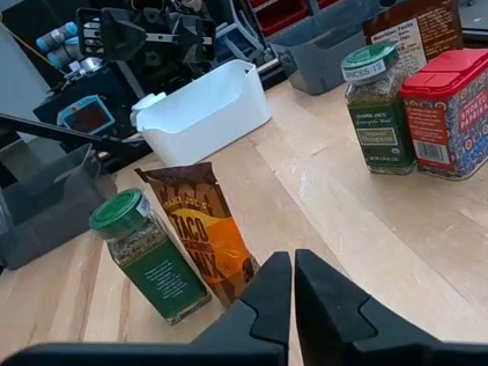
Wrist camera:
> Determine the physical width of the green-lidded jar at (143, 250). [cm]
4.1 cm
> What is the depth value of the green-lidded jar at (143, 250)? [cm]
27.1 cm
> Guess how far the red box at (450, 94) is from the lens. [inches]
10.2 in
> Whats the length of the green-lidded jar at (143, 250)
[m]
0.112 m
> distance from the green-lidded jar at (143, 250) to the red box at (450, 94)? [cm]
24.3 cm
